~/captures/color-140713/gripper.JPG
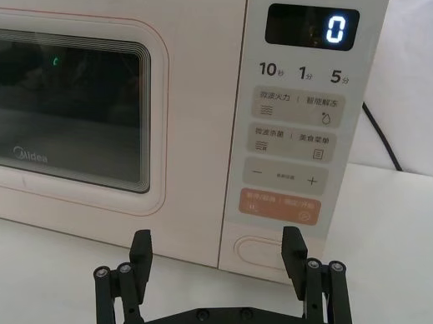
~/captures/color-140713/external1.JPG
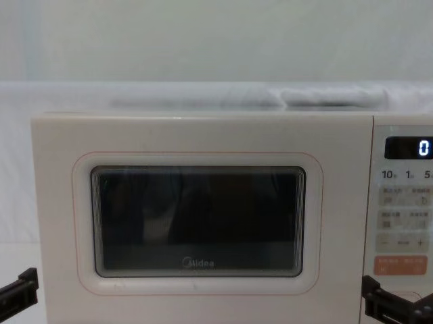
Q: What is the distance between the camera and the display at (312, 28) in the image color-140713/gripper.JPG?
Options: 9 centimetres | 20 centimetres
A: 20 centimetres
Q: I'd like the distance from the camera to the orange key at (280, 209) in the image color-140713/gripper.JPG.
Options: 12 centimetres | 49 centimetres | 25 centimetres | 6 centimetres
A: 25 centimetres
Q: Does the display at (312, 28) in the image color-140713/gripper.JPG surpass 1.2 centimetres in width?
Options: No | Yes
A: Yes
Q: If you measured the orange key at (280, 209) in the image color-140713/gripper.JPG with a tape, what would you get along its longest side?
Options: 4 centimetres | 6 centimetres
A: 6 centimetres
